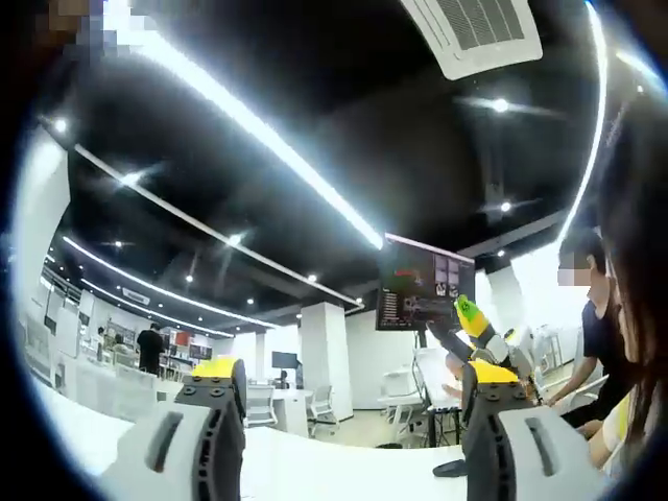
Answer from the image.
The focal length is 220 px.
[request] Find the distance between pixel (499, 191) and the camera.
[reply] about 2.32 m
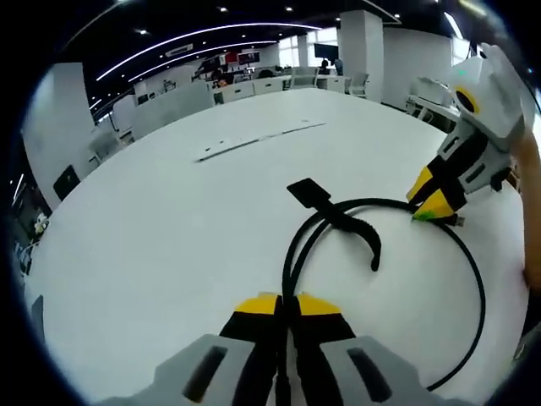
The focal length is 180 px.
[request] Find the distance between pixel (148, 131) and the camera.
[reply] about 0.67 m
